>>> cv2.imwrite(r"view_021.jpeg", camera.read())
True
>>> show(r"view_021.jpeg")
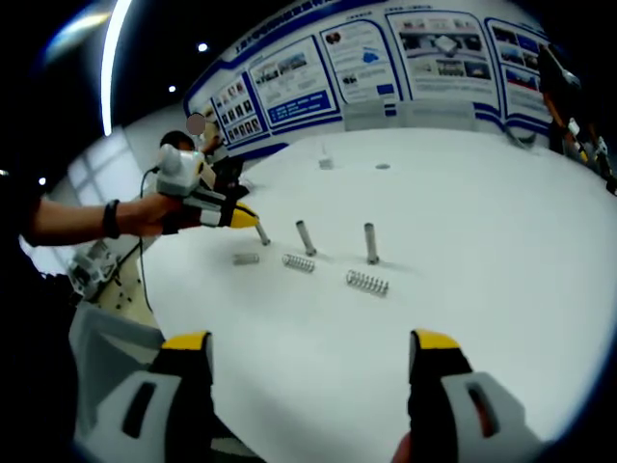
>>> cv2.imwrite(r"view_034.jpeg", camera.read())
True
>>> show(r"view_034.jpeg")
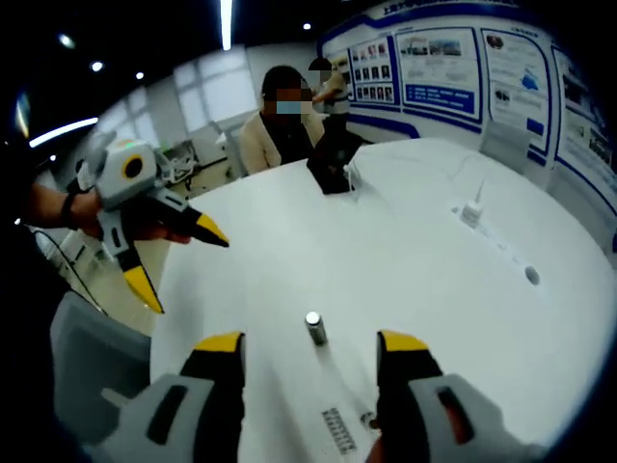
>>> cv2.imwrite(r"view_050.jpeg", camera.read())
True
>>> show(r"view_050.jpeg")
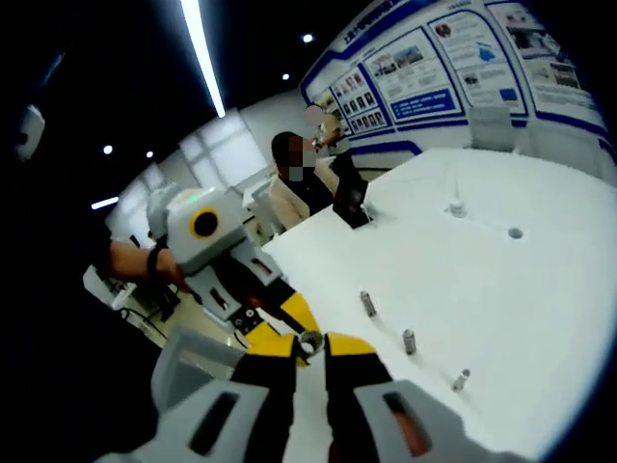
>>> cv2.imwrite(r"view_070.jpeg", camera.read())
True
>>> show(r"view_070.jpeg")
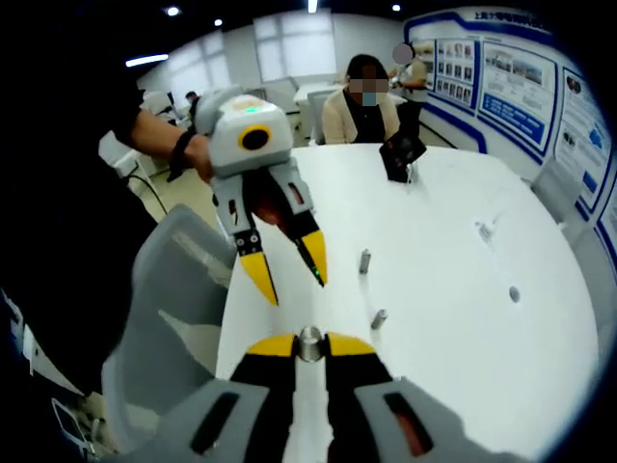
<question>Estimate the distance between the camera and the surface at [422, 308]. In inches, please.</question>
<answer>11.4 inches</answer>
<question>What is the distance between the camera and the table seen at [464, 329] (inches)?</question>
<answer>9.7 inches</answer>
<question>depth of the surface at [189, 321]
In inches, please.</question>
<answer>12.1 inches</answer>
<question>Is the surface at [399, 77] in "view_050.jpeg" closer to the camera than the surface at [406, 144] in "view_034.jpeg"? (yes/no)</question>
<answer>no</answer>
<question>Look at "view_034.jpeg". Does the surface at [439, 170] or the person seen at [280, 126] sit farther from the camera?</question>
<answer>the person seen at [280, 126]</answer>
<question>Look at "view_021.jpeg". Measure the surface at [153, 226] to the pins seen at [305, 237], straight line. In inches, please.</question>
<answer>9.5 inches</answer>
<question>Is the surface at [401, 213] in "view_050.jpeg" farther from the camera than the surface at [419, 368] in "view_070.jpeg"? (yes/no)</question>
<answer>yes</answer>
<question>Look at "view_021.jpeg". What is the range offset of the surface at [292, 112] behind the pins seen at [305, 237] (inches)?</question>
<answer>79.2 inches</answer>
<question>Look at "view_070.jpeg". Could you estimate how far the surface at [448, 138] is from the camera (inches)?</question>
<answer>91.8 inches</answer>
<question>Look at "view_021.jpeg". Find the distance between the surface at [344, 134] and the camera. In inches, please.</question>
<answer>38.4 inches</answer>
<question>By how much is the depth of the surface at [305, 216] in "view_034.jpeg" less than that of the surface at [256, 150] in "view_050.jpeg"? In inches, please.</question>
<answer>148.5 inches</answer>
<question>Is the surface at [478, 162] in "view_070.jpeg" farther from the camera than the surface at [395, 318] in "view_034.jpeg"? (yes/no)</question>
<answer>yes</answer>
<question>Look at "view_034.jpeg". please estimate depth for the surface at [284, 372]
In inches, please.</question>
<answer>7.0 inches</answer>
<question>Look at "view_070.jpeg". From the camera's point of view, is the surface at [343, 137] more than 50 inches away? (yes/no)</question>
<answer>no</answer>
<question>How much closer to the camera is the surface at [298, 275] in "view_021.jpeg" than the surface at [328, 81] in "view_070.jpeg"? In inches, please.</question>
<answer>117.8 inches</answer>
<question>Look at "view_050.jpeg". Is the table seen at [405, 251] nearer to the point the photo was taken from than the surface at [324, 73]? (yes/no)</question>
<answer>yes</answer>
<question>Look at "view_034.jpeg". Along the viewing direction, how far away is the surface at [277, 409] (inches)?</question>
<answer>5.7 inches</answer>
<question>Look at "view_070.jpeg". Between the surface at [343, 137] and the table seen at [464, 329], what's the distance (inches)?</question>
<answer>37.3 inches</answer>
